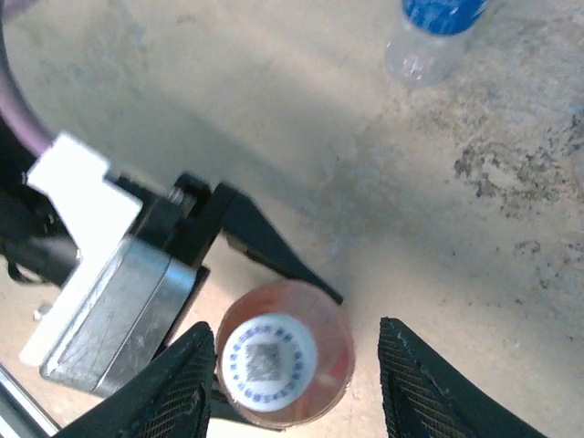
Judging by the image, which way, down or up, should the white cap located at (270,355) go to reach the blue-labelled bottle?
Answer: Up.
Please indicate whether the robot's gripper is to the left or right of the blue-labelled bottle in the image.
Answer: Left.
Horizontally in the photo, is the path from the white cap located at (270,355) to the blue-labelled bottle to the right or to the left?
Answer: Right.
Seen from the camera, does the white cap located at (270,355) appear closer or farther than the blue-labelled bottle?
Answer: Closer.
